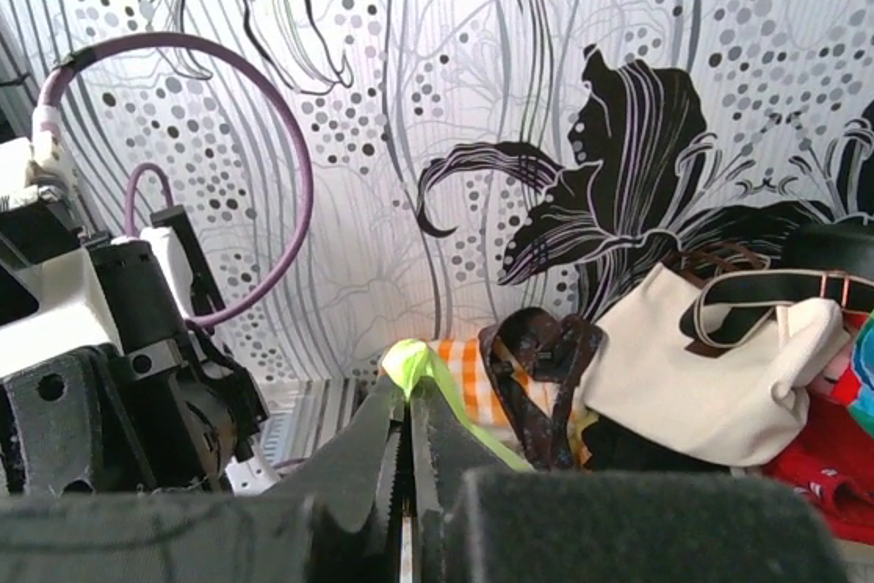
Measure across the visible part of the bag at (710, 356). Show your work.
Actual span ≈ 25.4 cm
Endpoints: (611, 310), (807, 401)
Apparent span = √((807 - 611)² + (401 - 310)²) = 216 px
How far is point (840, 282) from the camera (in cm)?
63.5
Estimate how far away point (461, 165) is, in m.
0.746
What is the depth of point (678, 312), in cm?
76.3
